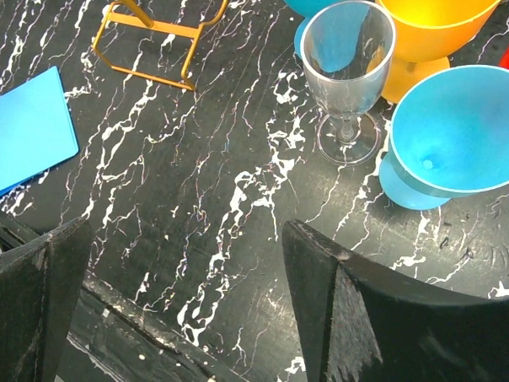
the blue cup at (472,124) side relative to gripper (left/right):
right
distance from camera to the blue cup at (472,124):
0.27m
